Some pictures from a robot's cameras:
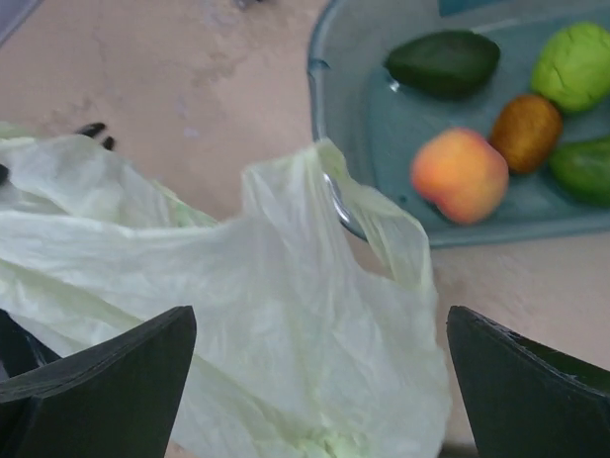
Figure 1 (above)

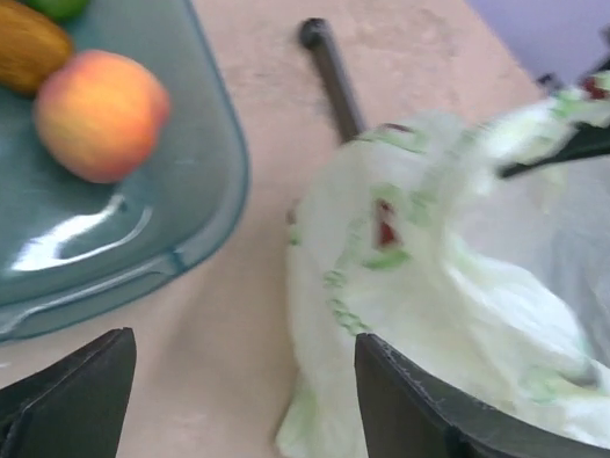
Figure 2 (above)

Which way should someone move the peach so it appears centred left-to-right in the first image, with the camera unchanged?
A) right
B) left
B
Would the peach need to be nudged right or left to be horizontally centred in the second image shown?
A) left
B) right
B
